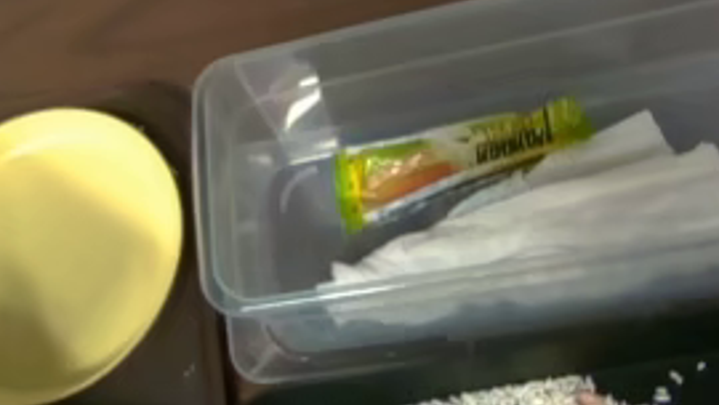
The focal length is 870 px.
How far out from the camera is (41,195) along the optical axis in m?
0.511

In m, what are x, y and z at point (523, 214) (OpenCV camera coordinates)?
(0.078, 0.006, 0.443)

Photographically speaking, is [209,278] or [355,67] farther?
[355,67]

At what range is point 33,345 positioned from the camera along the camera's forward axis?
1.551ft

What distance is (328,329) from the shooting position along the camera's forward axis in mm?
423

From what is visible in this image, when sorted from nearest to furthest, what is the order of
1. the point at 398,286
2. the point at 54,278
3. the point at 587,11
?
the point at 398,286 → the point at 587,11 → the point at 54,278

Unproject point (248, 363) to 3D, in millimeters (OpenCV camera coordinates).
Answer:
(-59, 84, 450)

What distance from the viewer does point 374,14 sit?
53.2 centimetres

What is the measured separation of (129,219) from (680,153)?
0.974 ft

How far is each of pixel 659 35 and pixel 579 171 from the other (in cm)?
7.5

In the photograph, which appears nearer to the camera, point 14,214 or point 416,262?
point 416,262

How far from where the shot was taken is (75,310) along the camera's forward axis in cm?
47.7

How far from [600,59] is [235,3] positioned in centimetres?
23.0

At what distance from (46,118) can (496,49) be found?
10.82 inches

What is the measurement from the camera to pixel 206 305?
0.468m

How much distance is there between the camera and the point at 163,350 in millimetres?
462

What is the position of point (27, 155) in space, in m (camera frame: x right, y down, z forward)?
(-0.210, -0.029, 0.523)

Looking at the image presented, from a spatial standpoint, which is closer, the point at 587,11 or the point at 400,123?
the point at 587,11

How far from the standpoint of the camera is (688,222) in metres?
0.419

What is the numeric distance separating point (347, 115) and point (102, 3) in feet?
0.721

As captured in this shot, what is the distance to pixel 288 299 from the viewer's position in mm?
334

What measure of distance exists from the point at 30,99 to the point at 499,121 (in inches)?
11.88

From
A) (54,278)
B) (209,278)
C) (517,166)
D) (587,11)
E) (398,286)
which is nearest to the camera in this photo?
(398,286)
